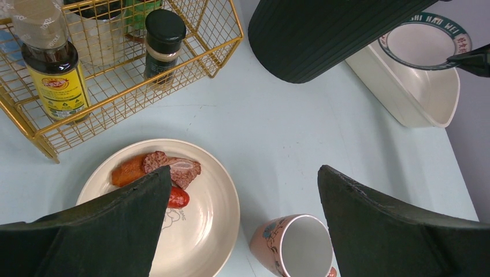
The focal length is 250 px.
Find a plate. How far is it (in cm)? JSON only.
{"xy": [199, 228], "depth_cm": 34.5}
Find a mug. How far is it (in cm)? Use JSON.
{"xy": [291, 248], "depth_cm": 35.9}
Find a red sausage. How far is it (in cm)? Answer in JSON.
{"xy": [179, 196], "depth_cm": 32.2}
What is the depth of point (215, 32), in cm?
45.9
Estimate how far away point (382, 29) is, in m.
0.354
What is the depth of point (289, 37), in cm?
40.8
